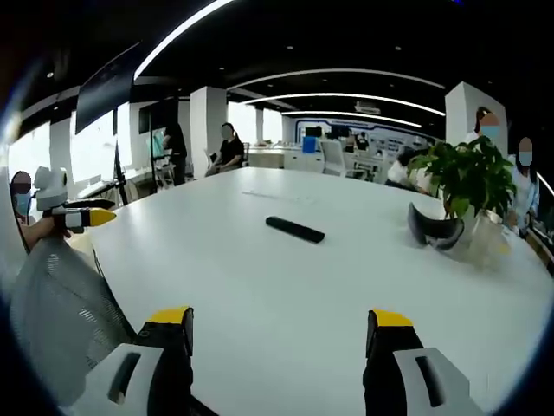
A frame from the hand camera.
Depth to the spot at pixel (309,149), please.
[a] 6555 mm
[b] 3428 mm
[b] 3428 mm
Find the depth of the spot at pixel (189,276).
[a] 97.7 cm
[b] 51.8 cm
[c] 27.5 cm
[c] 27.5 cm
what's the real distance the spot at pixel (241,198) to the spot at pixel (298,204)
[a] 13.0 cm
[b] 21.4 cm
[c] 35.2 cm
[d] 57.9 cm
[b] 21.4 cm
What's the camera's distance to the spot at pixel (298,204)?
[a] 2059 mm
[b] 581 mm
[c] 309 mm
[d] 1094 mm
[b] 581 mm
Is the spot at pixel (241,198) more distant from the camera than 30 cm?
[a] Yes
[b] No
[a] Yes
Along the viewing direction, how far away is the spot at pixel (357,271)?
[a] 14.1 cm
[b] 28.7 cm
[b] 28.7 cm
